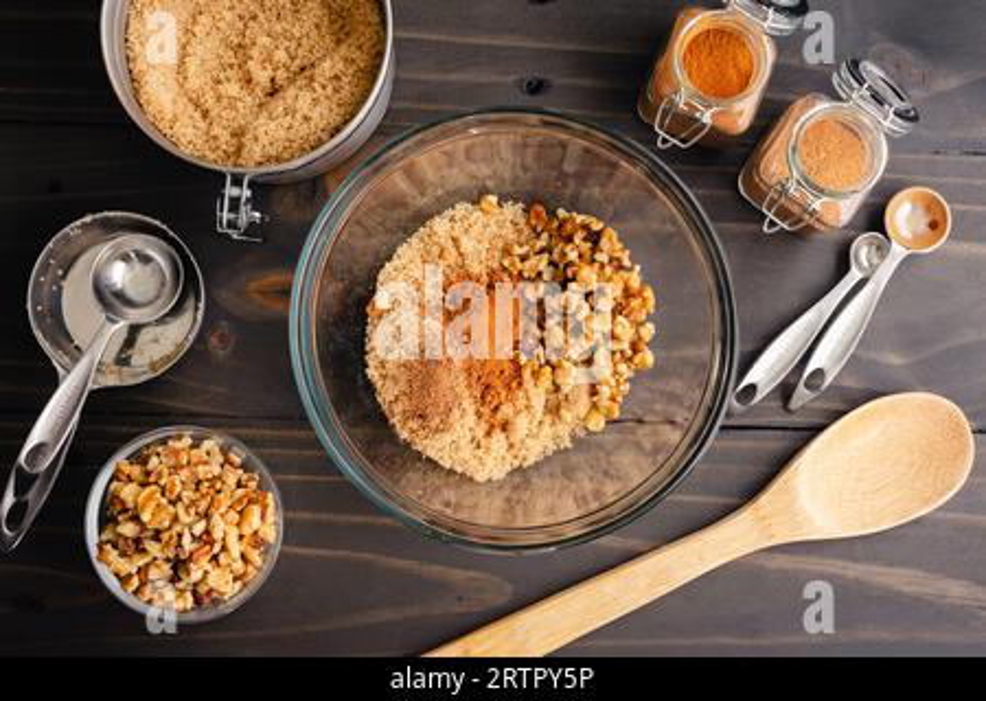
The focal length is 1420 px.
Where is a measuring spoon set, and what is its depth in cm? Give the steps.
Location: (855, 316)
Edges: (739, 412), (941, 196)
Span in pixels = sqrt((941 - 739)^2 + (412 - 196)^2) = 296 px
Physical span: about 14.6 cm
Distance from the camera = focal length * physical span / span in pixels = 1420 * 14.6 / 296 = 70.0 cm
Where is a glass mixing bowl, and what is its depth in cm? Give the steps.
Location: (551, 180)
Edges: (349, 180), (686, 469)
Span in pixels = sqrt((686 - 349)^2 + (469 - 180)^2) = 444 px
Physical span: about 21.7 cm
Distance from the camera = focal length * physical span / span in pixels = 1420 * 21.7 / 444 = 69.4 cm
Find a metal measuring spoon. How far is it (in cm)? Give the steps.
Location: (123, 303)
Edges: (27, 472), (158, 239)
Span in pixels = sqrt((158 - 27)^2 + (472 - 239)^2) = 267 px
Physical span: about 12.9 cm
Distance from the camera = focal length * physical span / span in pixels = 1420 * 12.9 / 267 = 68.6 cm
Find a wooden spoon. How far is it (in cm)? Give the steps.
Location: (789, 509)
Edges: (430, 653), (965, 426)
Span in pixels = sqrt((965 - 430)^2 + (653 - 426)^2) = 581 px
Physical span: about 28.6 cm
Distance from the camera = focal length * physical span / span in pixels = 1420 * 28.6 / 581 = 69.9 cm
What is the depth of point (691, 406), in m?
0.695
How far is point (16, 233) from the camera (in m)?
0.707
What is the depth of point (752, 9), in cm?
67.1
